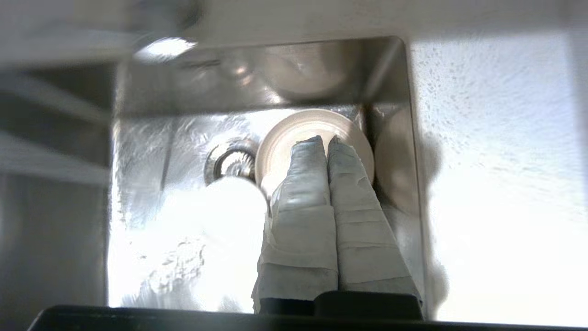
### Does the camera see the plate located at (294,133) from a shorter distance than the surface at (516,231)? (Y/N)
N

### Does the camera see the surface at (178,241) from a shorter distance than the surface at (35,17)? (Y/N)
N

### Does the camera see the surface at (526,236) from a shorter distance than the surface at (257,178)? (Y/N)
Y

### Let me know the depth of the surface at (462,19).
31.7 cm

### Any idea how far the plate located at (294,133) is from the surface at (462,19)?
29.3 cm

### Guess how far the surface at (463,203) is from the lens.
29.4 cm

